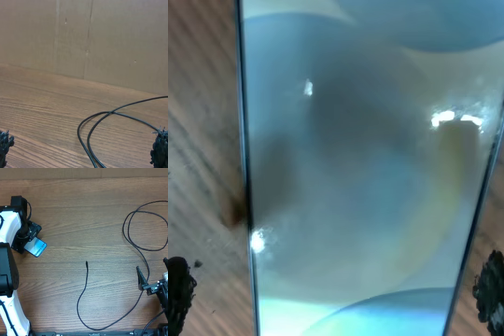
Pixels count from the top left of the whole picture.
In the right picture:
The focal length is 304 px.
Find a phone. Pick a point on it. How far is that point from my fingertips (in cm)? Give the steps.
Where the fingertips would meet: at (337, 276), depth ≈ 9.5 cm
Phone: at (367, 140), depth ≈ 8.9 cm
Ahead = object depth - fingertip depth = 8.9 - 9.5 = -0.6 cm
Right of the fingertips ≈ 0.9 cm
Down from the fingertips ≈ -4.2 cm
Distance = sqrt(ahead^2 + right^2 + down^2) = sqrt((-0.6)^2 + 0.9^2 + (-4.2)^2) = 4.3 cm
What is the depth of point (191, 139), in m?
0.099
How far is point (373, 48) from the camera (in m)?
0.079
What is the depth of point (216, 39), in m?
0.088
